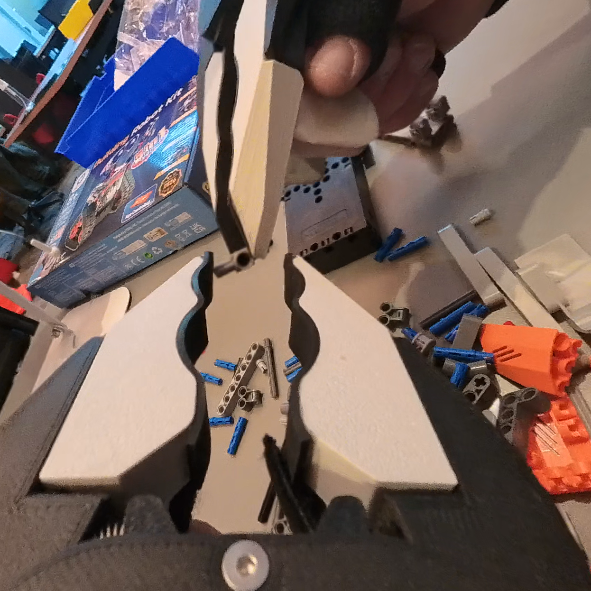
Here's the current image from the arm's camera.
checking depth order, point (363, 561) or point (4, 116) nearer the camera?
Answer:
Closer: point (363, 561)
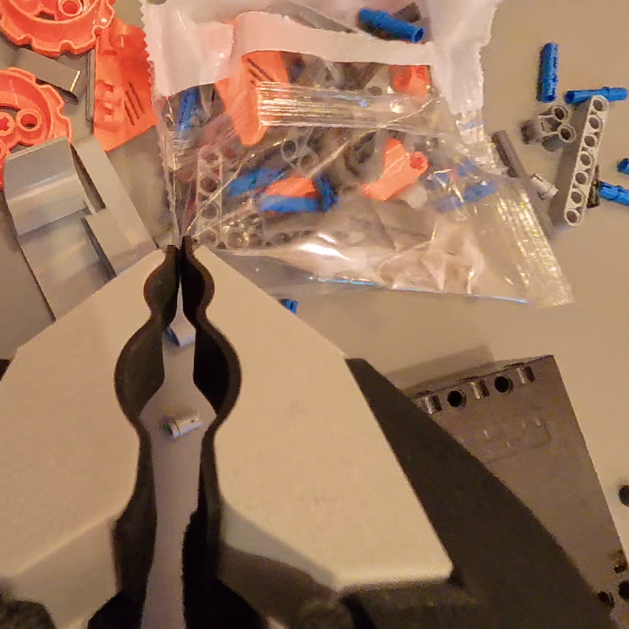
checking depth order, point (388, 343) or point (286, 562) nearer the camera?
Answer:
Closer: point (286, 562)
